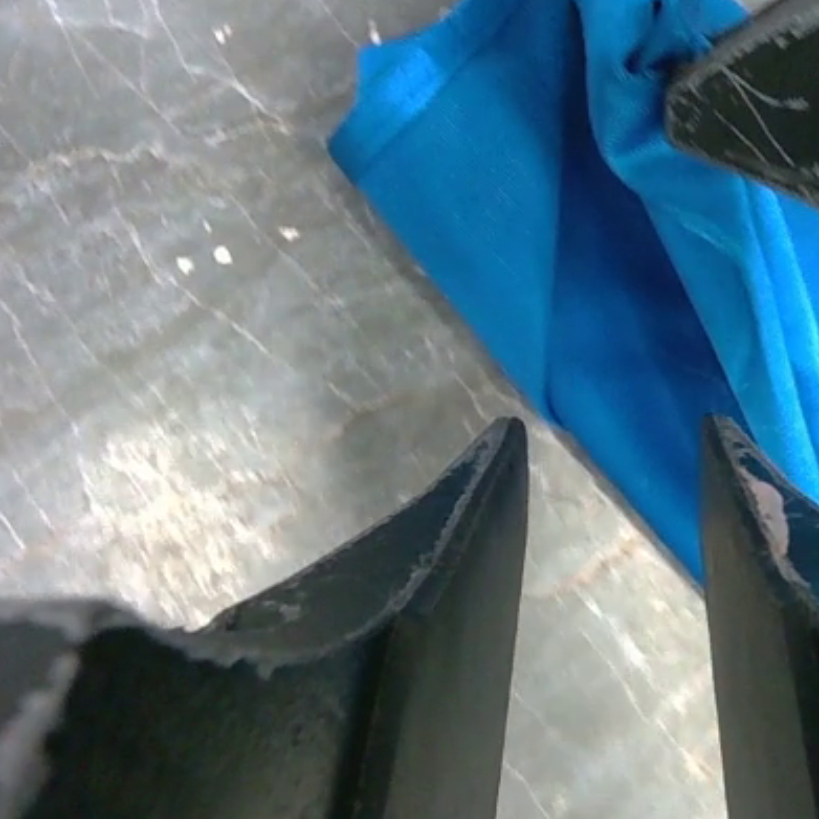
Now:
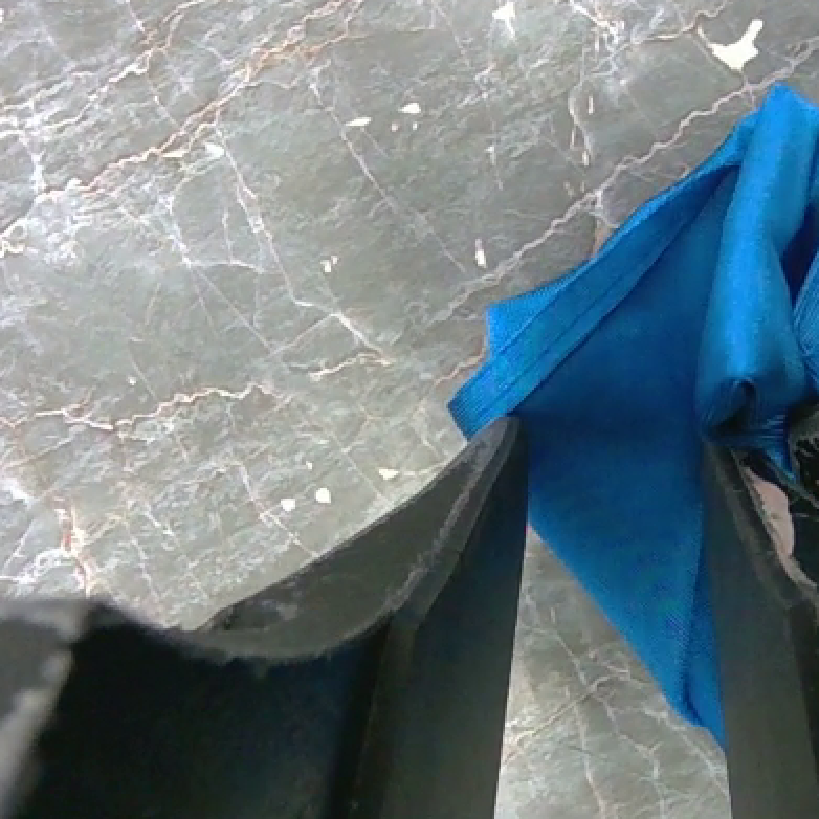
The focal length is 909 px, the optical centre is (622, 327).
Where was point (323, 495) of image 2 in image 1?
[223, 255]
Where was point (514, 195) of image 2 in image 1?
out of view
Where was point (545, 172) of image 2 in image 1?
out of view
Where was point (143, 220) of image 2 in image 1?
out of view
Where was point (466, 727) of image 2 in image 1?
on the gripper
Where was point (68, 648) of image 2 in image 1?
on the gripper
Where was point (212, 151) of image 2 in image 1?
out of view
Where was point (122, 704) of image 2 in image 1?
on the gripper
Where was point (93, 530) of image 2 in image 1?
out of view
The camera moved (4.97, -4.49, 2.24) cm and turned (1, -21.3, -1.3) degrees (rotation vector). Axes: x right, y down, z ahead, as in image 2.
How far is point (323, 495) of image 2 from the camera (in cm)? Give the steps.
Same point in image 1: (223, 255)
Lens distortion: small
Corrected for the turn = (223, 255) rotated by (-1, 21.3, 1.3) degrees = (586, 272)
Disparity in x = 586 - 323 = 263 px
Pixels from centre = 586 - 622 = -36 px
Depth = (focal length * move right - pixels from centre * move ahead) / disparity = (909 * 4.97 - (-36) * 2.24) / 263 = (4517.73 - (-80.64)) / 263 = 4598.37 / 263 = 17.5 cm
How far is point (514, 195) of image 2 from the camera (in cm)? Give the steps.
Same point in image 1: out of view, so can't triangulate
Depth by eye ~ 17.6 cm
